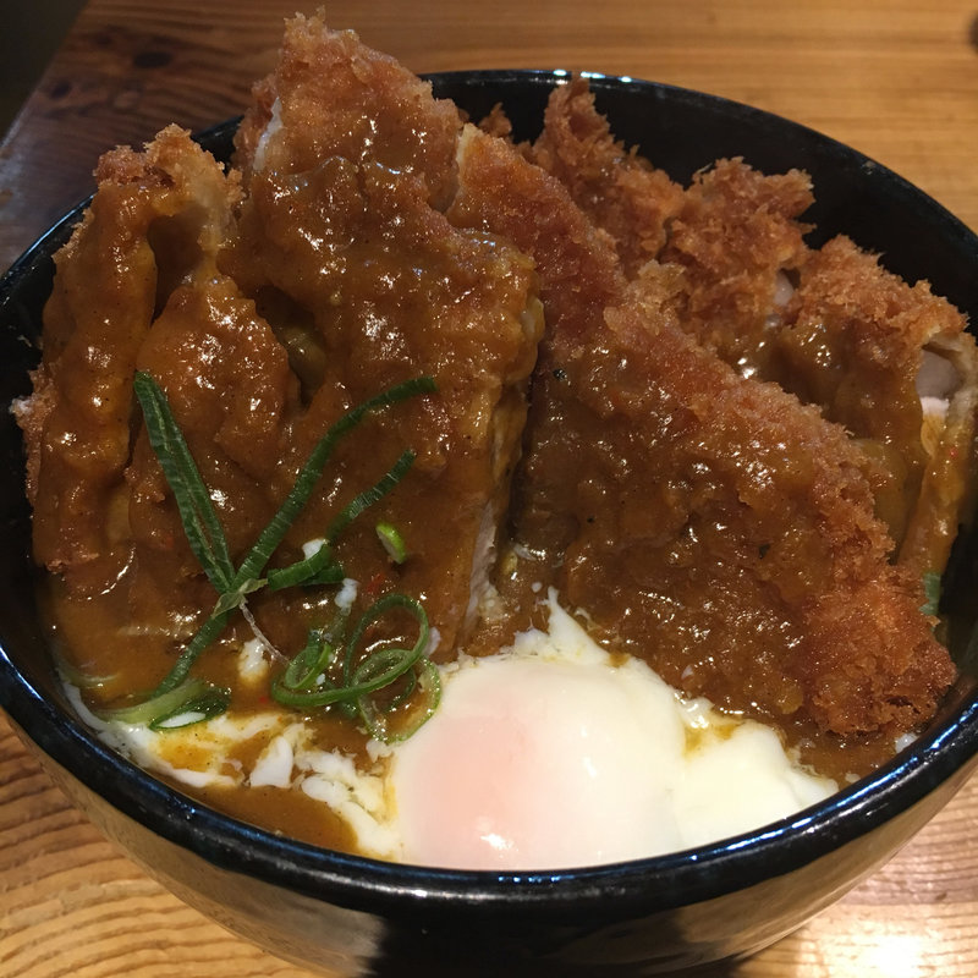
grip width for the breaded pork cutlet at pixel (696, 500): 5.5 centimetres
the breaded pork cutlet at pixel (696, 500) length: 11.2 centimetres
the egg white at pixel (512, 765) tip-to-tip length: 11.3 centimetres
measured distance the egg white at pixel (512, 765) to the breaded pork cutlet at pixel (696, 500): 4.9 centimetres
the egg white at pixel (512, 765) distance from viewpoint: 22.1 centimetres
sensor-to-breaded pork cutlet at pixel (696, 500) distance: 21.7 centimetres
